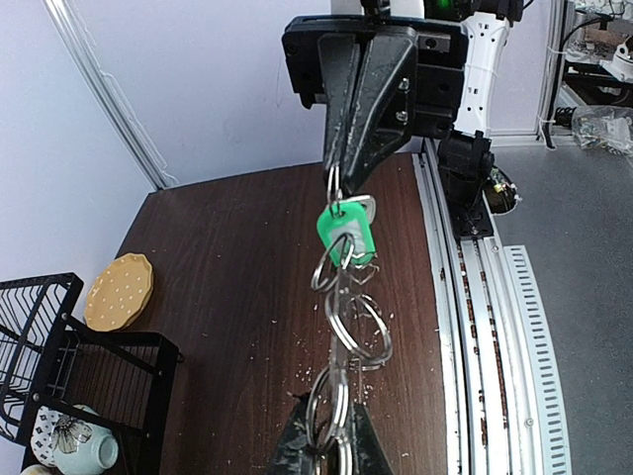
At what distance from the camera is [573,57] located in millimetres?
871

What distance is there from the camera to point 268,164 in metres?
0.818

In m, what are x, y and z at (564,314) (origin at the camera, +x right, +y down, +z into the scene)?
(0.348, 0.098, 0.395)

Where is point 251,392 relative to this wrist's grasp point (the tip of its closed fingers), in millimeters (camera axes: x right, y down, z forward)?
(-107, 154, 342)

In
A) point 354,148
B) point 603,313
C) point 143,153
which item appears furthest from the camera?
point 143,153

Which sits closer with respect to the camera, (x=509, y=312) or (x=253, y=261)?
(x=509, y=312)

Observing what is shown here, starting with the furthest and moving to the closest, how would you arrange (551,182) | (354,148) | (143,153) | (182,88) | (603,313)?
(143,153) → (182,88) → (551,182) → (603,313) → (354,148)

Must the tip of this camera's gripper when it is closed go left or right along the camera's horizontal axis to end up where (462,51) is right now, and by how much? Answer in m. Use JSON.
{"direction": "right", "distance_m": 0.070}

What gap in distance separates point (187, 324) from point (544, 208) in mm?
673

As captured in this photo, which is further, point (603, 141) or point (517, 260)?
point (603, 141)

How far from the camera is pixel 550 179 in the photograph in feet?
1.828

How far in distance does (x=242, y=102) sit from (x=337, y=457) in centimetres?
74.8

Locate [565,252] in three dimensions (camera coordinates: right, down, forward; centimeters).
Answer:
(39.7, 0.9, 45.5)

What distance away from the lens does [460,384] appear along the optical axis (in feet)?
1.258

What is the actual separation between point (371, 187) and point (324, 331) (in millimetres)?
308

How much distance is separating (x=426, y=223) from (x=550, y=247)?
0.730 feet

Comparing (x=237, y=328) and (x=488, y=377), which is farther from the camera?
(x=237, y=328)

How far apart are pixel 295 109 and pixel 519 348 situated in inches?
24.94

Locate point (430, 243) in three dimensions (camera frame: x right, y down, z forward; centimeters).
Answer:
(17.3, -0.6, 53.2)

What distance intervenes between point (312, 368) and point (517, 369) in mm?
283

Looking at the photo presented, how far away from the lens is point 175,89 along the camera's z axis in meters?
0.657

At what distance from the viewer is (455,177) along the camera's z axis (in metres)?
0.512

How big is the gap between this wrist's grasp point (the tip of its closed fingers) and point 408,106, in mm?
148

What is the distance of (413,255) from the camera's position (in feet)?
1.717

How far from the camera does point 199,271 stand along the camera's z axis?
0.603 m

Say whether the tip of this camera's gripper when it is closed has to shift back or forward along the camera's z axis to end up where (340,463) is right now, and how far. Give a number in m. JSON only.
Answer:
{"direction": "back", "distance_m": 0.032}

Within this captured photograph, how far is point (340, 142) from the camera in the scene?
0.131 meters
